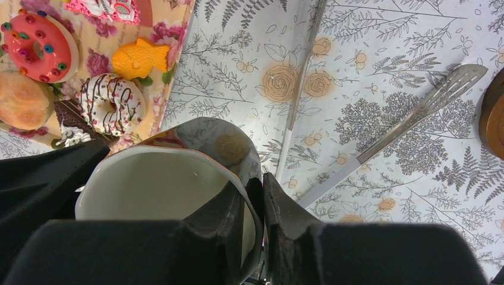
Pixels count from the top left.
Q1. Please tell me the depth of the red donut at pixel column 37, row 44 as seen from the camera. I need it in metres. Leave out the unit.
A1. 0.255

Q2. Let me check the distance from the red donut at pixel column 37, row 44 to the long metal utensil at pixel column 300, row 78. I need it in metres. Leave out the unit.
A2. 0.271

Q3. How far away does the long metal utensil sit from the point where this was shot (metres)? Leave out the unit.
A3. 0.283

Q4. depth of the chocolate-striped donut at pixel column 113, row 104
I need it in metres. Leave out the unit.
A4. 0.290

Q5. Estimate the distance between the camera and the metal spatula. I need it in metres. Leave out the unit.
A5. 0.292

